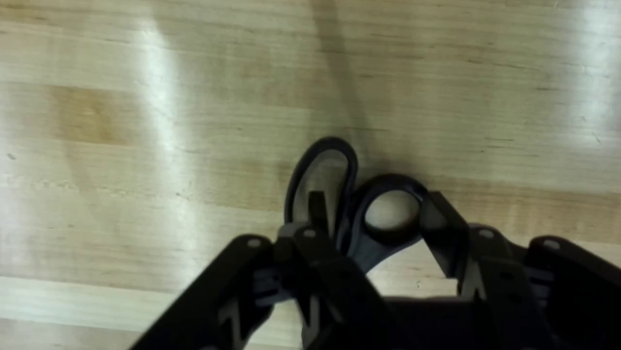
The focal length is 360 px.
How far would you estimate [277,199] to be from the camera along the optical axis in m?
0.178

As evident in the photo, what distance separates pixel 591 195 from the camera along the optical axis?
0.172 meters

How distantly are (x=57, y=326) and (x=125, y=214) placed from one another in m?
0.083

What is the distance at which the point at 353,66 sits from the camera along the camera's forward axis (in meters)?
0.162

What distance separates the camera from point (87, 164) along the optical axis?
0.580 ft

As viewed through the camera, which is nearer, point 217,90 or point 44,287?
point 217,90

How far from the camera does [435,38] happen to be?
15.8cm

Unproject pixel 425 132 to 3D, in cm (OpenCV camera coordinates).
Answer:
(5.4, -2.0, 16.7)

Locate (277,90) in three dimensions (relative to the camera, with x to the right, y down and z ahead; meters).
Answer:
(-0.016, -0.039, 0.165)

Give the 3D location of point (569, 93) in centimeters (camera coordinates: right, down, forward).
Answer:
(11.7, -3.7, 16.2)

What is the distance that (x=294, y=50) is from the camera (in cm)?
16.1

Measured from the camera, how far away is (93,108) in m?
0.170

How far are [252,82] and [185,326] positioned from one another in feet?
0.373

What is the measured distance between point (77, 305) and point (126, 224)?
0.059 m

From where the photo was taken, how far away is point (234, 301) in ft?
0.304

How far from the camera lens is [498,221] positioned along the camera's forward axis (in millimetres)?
177

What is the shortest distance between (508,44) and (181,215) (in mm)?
174

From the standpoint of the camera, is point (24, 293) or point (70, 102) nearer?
point (70, 102)

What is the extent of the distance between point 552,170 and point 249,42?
15.5 centimetres

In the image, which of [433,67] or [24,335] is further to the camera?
[24,335]

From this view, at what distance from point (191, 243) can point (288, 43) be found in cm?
11.1
